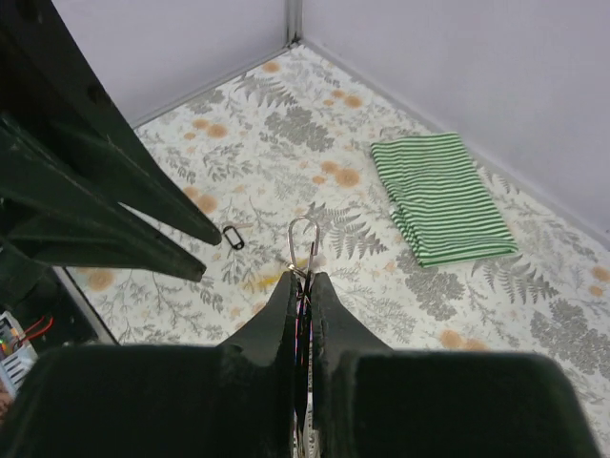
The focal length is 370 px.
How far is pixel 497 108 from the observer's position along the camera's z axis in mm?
692

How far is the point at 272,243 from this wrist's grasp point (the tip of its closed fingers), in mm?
475

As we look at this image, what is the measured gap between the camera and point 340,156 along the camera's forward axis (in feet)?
2.41

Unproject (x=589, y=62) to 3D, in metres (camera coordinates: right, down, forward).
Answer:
(0.417, -0.253, 0.547)

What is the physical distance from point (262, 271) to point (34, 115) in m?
0.46

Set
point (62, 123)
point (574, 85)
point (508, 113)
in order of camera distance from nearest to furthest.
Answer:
point (62, 123)
point (574, 85)
point (508, 113)

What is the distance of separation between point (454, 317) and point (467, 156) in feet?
1.09

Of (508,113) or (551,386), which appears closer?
(551,386)

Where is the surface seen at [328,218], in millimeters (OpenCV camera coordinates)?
(35, -27, 655)

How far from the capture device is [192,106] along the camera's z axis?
783mm

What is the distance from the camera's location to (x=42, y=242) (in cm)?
16.8

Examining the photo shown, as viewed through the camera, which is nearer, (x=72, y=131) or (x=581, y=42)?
(x=72, y=131)

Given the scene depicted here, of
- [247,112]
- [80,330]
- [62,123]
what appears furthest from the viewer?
[247,112]

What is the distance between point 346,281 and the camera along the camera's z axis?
23.34 inches

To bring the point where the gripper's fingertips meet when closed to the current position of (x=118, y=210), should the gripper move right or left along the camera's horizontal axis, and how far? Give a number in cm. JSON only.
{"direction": "left", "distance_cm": 7.5}

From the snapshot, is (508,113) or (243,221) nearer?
(243,221)

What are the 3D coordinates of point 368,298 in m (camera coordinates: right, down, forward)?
(0.093, 0.100, 0.580)

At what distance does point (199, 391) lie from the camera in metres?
0.03

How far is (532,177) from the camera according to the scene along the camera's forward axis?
72.0 centimetres

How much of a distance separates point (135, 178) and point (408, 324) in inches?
19.18

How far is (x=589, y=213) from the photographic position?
67.9 cm

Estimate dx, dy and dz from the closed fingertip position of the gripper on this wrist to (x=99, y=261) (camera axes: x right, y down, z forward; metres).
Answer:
(-0.098, -0.005, 0.026)

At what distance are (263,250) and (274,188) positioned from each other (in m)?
0.13

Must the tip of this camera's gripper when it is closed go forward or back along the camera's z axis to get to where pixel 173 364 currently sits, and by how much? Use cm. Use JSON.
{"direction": "back", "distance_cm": 11.6}

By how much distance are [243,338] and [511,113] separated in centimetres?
74.8

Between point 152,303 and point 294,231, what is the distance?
0.818ft

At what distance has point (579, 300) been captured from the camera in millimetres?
601
